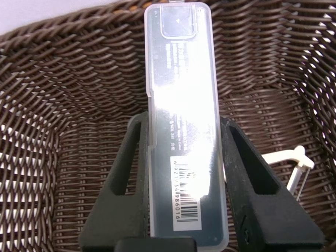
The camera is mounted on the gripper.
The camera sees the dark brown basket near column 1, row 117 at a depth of 193 mm.
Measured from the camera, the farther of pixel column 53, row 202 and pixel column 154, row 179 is pixel column 53, row 202.
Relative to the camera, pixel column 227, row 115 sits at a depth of 217 mm.
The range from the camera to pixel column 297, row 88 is 209 mm.
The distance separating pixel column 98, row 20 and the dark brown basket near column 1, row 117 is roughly 116 mm.
